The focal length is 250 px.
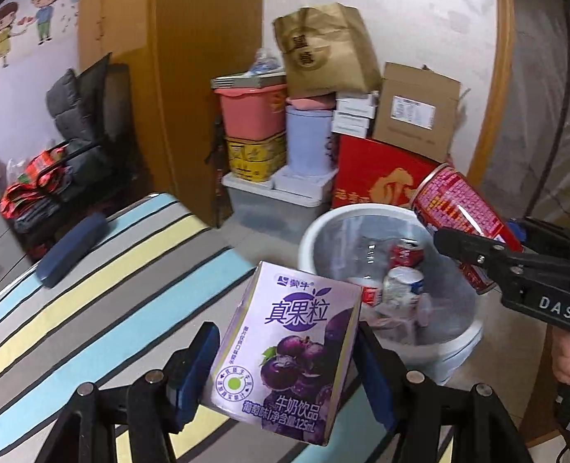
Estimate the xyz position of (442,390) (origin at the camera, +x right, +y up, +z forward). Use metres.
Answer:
(0.052, -0.050, 0.059)

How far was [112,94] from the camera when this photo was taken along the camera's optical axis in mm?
630

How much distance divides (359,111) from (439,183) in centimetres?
66.6

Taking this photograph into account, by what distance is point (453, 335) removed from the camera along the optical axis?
214 mm

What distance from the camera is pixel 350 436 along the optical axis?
0.137 meters

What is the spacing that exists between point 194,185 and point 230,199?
0.202 m

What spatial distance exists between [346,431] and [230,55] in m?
1.082

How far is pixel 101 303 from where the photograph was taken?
0.224 meters

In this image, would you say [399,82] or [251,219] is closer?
[399,82]

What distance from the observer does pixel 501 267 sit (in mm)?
93

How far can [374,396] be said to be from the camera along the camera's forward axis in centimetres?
7.0

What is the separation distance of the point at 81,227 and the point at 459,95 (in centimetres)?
88.8

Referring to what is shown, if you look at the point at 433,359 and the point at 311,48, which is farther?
the point at 311,48

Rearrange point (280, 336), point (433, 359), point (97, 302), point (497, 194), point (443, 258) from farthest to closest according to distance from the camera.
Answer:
point (497, 194) > point (443, 258) > point (97, 302) > point (433, 359) > point (280, 336)

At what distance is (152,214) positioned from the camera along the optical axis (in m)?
0.355

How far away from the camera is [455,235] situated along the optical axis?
12.8 centimetres

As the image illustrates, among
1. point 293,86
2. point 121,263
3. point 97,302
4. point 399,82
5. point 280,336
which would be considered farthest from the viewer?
point 293,86

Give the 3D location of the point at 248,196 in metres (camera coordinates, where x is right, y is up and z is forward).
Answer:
(-0.145, 0.140, 0.996)

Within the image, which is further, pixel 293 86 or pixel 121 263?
pixel 293 86

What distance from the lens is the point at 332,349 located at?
8.7 centimetres

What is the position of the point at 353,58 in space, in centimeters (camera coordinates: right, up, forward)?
(18.9, 49.4, 57.7)

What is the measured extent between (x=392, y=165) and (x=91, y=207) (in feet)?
3.223

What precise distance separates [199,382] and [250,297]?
1.66 inches
